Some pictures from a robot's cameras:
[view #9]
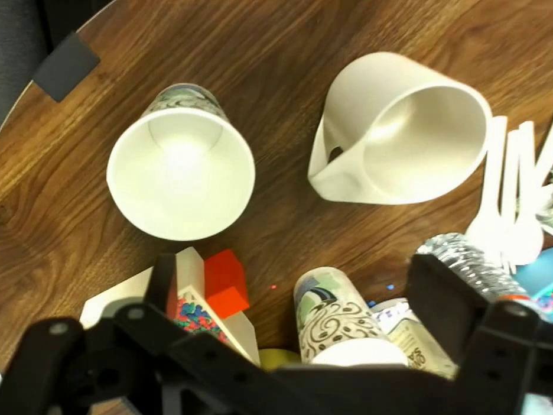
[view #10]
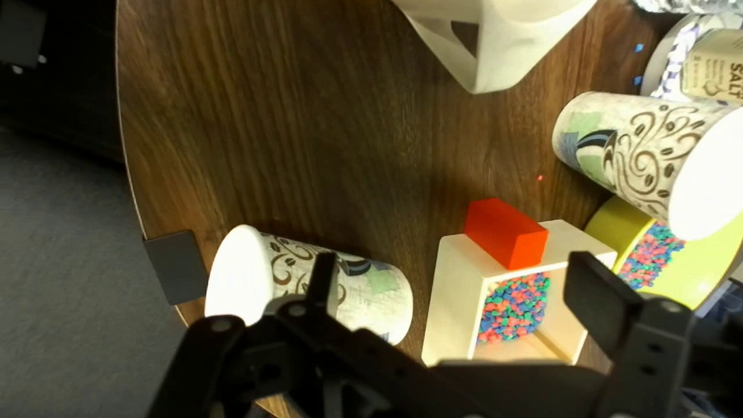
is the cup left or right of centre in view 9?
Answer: right
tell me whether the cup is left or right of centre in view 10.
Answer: right
